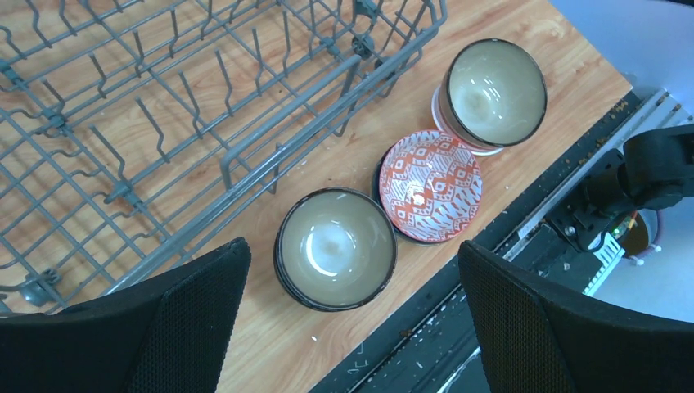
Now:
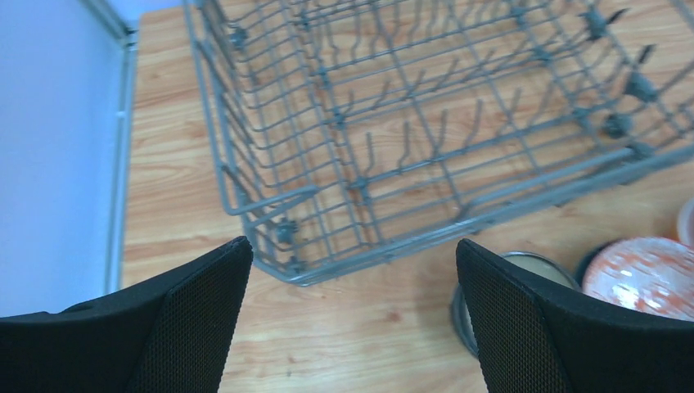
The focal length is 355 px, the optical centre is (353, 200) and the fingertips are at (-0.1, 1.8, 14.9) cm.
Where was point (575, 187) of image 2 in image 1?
[334, 109]
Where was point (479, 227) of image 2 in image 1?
[268, 182]
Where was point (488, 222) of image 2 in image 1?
[272, 173]
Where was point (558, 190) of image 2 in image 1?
[321, 114]
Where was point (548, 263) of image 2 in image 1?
[343, 191]
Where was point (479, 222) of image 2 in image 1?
[258, 176]
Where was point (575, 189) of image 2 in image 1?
[335, 111]
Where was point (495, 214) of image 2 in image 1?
[270, 162]
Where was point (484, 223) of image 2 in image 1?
[268, 176]
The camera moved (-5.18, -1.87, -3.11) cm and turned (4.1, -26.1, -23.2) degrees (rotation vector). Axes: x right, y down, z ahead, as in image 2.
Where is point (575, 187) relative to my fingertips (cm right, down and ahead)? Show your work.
In image 1: (334, 109)
Lens distortion: small, but the shift is too small to rely on once the turn is undone
Depth by eye: about 31.2 cm
Right of the camera: about 19.8 cm
Down from the camera: about -1.1 cm
Offset = (right, down, depth) - fingertips = (19.8, -1.1, 31.2) - (-0.1, 1.8, 14.9) = (19.9, -2.9, 16.3) cm
Is that point where the fingertips would close? no
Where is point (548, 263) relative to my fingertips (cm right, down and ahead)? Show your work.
In image 1: (343, 191)
Lens distortion: small, but the shift is too small to rely on once the turn is undone
Depth by eye: about 33.7 cm
Right of the camera: about 18.8 cm
Down from the camera: about 6.1 cm
Offset = (right, down, depth) - fingertips = (18.8, 6.1, 33.7) - (-0.1, 1.8, 14.9) = (18.9, 4.3, 18.8) cm
Is that point where the fingertips would close? no
